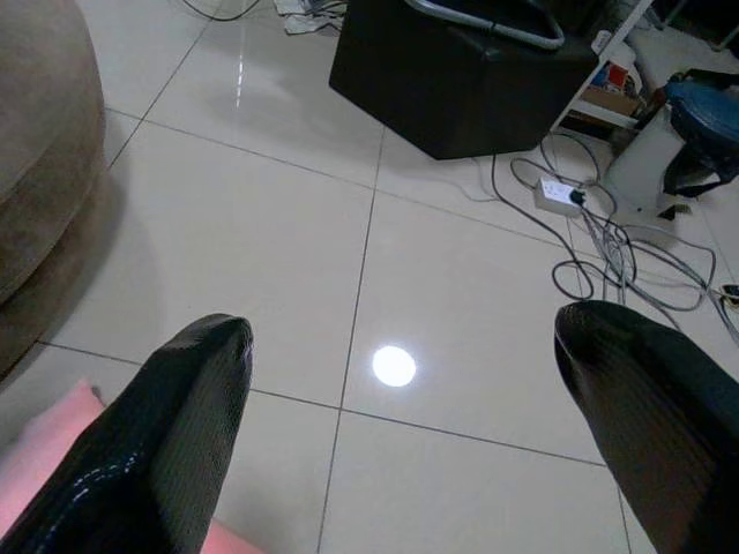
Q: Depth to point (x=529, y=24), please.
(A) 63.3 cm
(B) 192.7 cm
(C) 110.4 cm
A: C
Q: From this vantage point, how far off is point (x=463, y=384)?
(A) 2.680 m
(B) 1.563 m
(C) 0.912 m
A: C
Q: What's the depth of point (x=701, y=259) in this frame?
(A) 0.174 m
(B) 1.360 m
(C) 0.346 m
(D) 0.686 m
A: B
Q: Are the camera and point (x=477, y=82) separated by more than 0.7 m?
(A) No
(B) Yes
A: B
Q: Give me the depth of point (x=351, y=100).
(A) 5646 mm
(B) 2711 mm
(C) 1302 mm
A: C
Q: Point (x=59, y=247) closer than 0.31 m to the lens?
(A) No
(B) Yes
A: A
